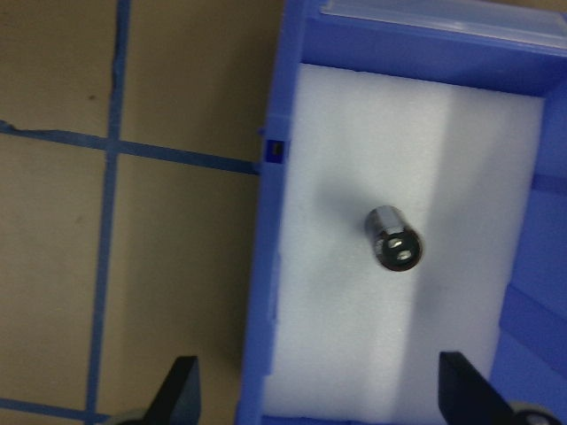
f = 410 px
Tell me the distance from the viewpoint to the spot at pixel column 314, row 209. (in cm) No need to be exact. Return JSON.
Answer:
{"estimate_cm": 31}
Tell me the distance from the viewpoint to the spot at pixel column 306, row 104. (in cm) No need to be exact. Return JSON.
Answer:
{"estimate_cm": 30}
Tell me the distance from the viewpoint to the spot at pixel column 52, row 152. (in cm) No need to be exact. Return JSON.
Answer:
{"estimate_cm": 32}
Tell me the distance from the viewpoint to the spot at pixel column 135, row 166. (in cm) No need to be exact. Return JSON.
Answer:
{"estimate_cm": 32}
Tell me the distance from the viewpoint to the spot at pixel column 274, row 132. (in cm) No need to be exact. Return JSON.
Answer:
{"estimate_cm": 18}
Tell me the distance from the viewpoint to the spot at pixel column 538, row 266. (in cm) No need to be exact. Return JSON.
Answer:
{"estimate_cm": 29}
